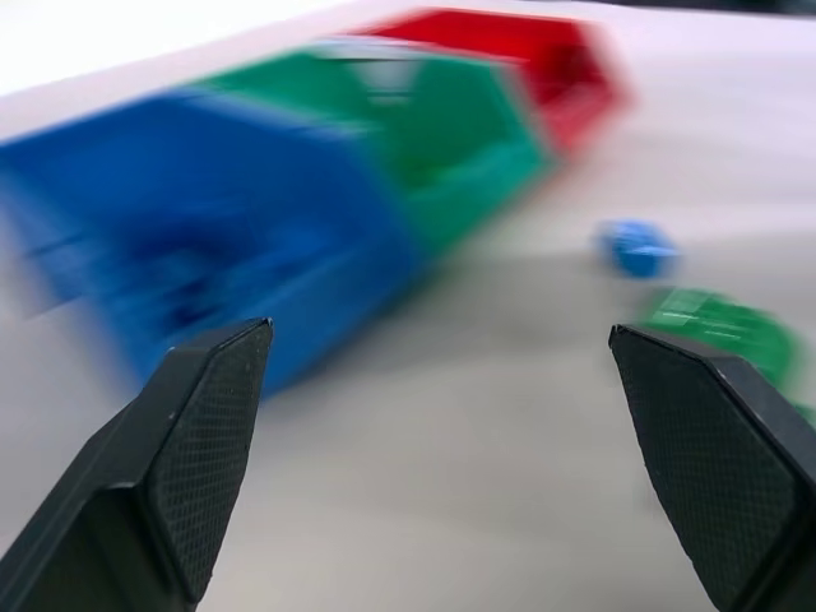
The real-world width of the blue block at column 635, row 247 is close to 39 millimeters.
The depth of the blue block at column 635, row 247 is 253 millimeters.
